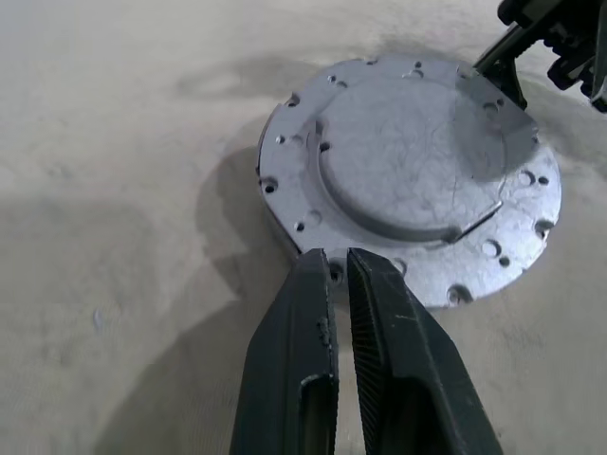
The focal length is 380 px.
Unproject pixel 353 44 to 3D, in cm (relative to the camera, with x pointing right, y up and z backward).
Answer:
(2.9, 10.9, -21.9)

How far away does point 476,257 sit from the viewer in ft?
0.354

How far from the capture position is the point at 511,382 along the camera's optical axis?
0.114m

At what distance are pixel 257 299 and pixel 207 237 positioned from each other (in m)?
0.029

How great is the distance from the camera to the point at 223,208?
140 mm

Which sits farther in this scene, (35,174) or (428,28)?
(428,28)

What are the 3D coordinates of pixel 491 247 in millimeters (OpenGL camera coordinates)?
(56, -6, -110)

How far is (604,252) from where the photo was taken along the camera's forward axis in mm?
147

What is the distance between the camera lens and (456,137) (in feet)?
0.406

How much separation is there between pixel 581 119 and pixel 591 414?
164 millimetres

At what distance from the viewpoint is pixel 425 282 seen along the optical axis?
0.104 m

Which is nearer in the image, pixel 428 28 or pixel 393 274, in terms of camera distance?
pixel 393 274

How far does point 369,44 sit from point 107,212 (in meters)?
0.175

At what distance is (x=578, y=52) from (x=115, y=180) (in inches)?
7.49

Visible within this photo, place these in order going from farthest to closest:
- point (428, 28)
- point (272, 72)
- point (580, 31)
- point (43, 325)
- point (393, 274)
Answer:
point (428, 28)
point (272, 72)
point (580, 31)
point (43, 325)
point (393, 274)

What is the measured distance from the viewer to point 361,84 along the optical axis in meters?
0.134

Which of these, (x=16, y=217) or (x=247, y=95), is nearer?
(x=16, y=217)

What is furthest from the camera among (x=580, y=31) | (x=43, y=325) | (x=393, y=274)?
(x=580, y=31)

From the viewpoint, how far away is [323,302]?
73 mm

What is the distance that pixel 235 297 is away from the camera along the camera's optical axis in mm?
123

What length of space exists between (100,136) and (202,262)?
7.0cm

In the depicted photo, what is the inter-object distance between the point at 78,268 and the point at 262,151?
71 mm

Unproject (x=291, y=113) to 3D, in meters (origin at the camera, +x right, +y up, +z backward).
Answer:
(-0.004, 0.041, -0.132)
